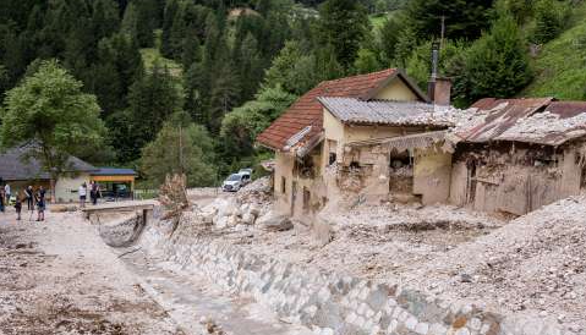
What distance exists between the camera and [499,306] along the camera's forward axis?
961 cm

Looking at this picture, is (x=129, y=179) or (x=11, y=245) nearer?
(x=11, y=245)

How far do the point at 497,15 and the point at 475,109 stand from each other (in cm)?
2625

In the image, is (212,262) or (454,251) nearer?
(454,251)

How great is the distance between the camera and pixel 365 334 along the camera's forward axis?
1170 cm

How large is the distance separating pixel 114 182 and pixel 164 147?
747 cm

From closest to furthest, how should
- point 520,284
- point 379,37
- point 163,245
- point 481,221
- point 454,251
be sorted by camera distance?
1. point 520,284
2. point 454,251
3. point 481,221
4. point 163,245
5. point 379,37

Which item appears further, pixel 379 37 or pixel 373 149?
pixel 379 37

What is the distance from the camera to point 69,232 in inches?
999

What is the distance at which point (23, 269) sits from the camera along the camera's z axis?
17.5 m

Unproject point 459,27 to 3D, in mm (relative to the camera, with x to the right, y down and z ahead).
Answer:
(11903, -10000, 44247)

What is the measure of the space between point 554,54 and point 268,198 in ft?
70.0

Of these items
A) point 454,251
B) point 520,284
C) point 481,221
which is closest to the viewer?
point 520,284

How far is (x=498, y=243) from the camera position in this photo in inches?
483

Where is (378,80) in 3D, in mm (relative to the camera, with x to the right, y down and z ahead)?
(2979, -3035, 21411)

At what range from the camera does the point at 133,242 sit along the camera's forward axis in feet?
95.5

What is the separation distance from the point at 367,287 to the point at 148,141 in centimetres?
6809

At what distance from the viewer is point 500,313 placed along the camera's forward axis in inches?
369

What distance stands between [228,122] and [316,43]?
11707 mm

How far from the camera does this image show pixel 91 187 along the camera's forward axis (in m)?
39.4

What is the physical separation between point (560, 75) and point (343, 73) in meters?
15.2

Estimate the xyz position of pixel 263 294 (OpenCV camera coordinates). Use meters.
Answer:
(-0.78, 3.36, 16.03)

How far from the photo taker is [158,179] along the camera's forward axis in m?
55.2
